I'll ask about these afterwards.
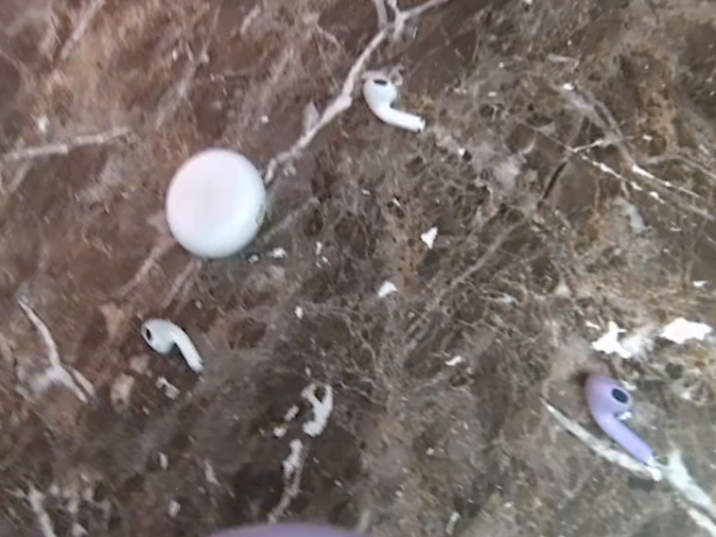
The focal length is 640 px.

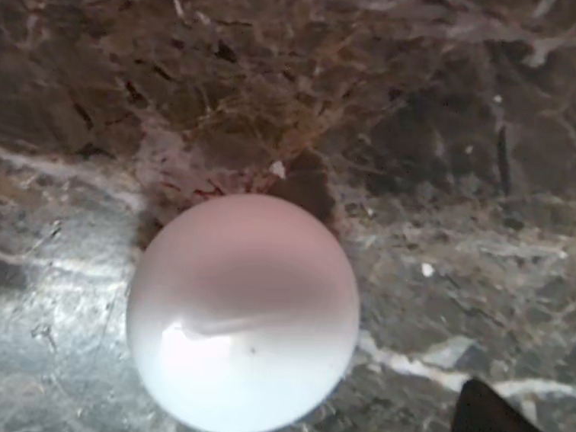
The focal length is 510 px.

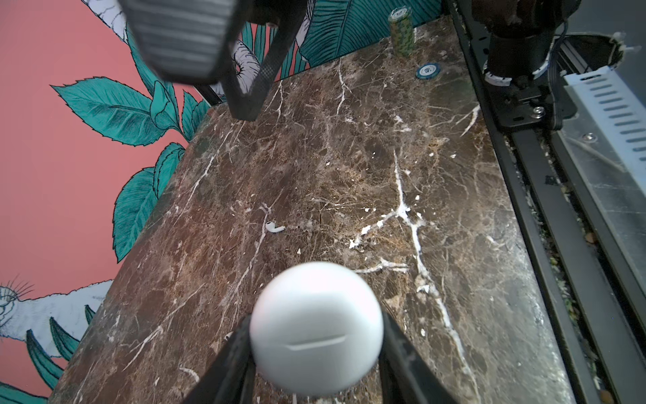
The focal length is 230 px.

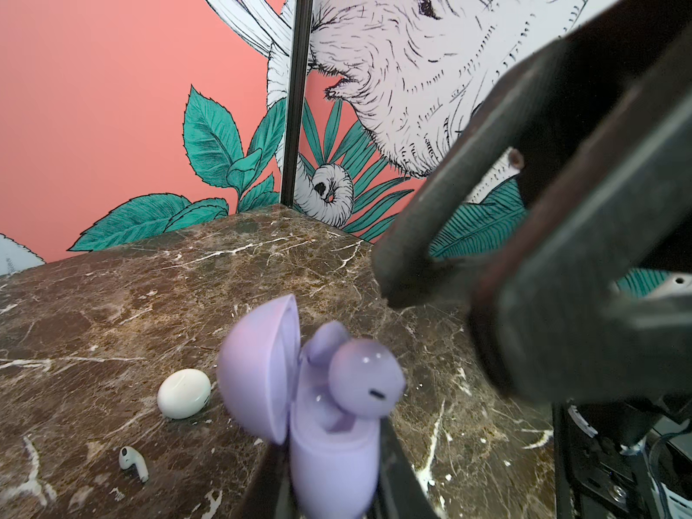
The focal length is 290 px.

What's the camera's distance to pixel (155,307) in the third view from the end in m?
I'd say 0.104 meters.
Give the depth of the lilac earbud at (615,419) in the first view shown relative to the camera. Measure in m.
I'd estimate 0.246 meters.
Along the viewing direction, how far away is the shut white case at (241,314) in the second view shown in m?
Looks like 0.107 meters.
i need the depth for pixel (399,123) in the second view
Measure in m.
The depth is 0.121 meters.
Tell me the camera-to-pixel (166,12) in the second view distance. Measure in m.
0.097 meters or so.
